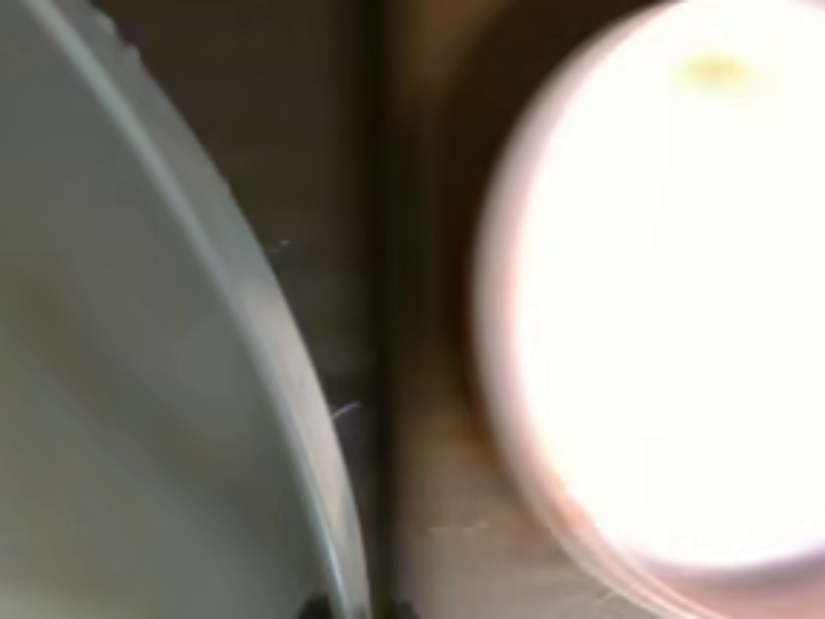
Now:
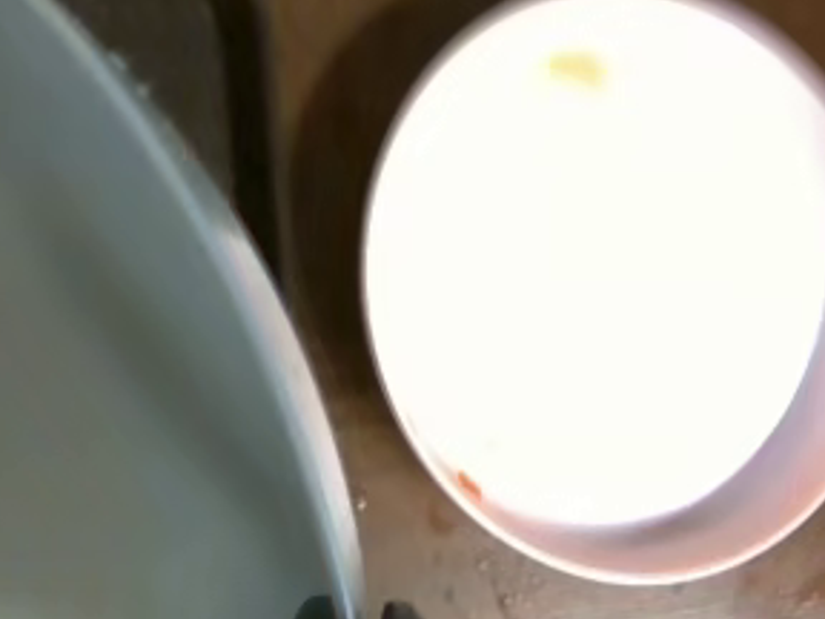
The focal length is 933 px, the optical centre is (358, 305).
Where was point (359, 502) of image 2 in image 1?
[462, 525]
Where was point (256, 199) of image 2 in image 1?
[379, 184]
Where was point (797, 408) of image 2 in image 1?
out of view
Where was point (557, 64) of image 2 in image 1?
[714, 60]
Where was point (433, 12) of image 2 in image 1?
out of view
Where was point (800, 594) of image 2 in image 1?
out of view
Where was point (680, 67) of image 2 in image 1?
out of view
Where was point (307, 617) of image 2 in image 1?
on the gripper
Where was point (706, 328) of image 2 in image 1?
out of view
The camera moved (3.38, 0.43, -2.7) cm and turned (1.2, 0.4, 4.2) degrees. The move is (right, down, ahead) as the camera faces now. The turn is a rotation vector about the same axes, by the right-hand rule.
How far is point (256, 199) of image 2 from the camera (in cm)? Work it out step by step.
In image 1: (379, 184)
Lens distortion: small
Corrected for the turn = (379, 184) rotated by (-1.2, -0.4, -4.2) degrees = (364, 203)
Disparity in x = 364 - 256 = 108 px
Pixels from centre = 364 - 358 = 6 px
Depth = (focal length * move right - pixels from centre * move ahead) / disparity = (933 * 3.38 - 6 * (-2.7)) / 108 = (3153.54 - (-16.2)) / 108 = 3169.74 / 108 = 29.3 cm
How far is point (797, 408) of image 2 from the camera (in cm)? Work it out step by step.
In image 1: out of view, so can't triangulate
Depth ~ 32.4 cm
